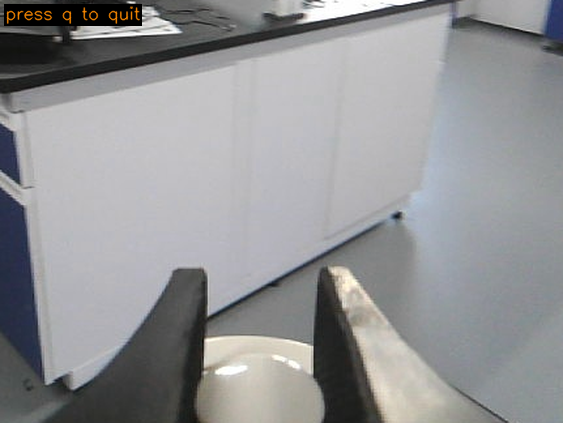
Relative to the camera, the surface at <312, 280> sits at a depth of 1.91 m.
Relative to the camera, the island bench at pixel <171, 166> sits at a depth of 1.37 m.
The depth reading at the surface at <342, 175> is 1.88 m.
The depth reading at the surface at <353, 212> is 2.01 m.
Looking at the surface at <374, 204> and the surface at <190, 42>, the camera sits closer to the surface at <190, 42>.
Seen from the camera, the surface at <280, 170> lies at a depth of 1.65 m.
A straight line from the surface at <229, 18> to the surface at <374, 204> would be 0.88 m long.
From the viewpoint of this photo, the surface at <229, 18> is 1.45 m away.
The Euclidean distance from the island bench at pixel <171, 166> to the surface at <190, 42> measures 0.27 m.
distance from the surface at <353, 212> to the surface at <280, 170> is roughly 0.43 m
